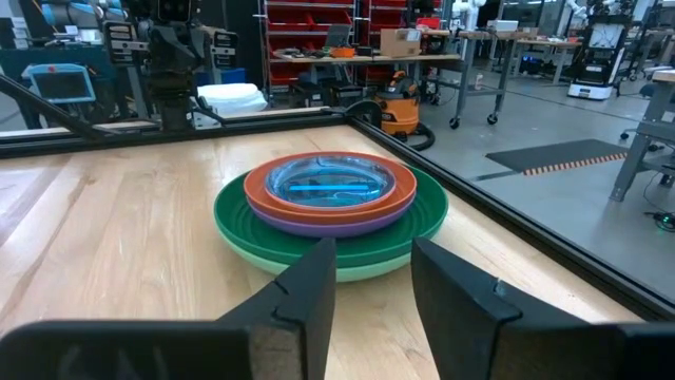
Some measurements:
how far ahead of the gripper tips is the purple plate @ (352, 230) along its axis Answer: Roughly 20.5 cm
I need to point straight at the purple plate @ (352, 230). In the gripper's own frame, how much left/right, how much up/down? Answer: Right 0.3 cm, then down 9.8 cm
